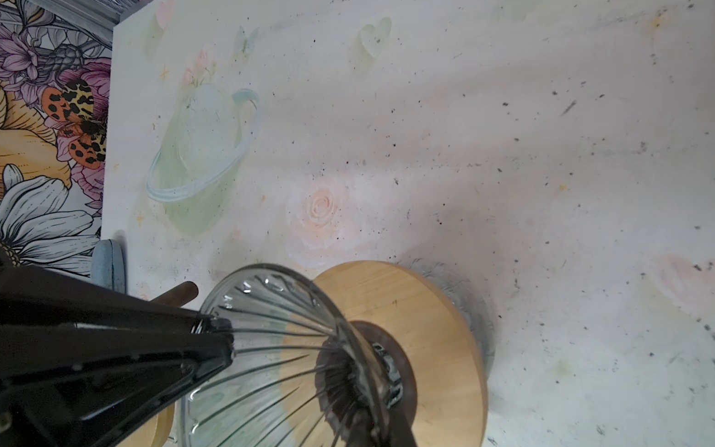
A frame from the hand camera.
the surface at (569, 55)–the surface at (443, 408) distance (metres) = 0.227
the surface at (158, 47) distance from lens (metres) = 0.543
depth to the surface at (230, 333) (metres) = 0.137
the surface at (42, 184) depth value (metres) = 0.609
depth to the surface at (569, 55) (metres) = 0.210
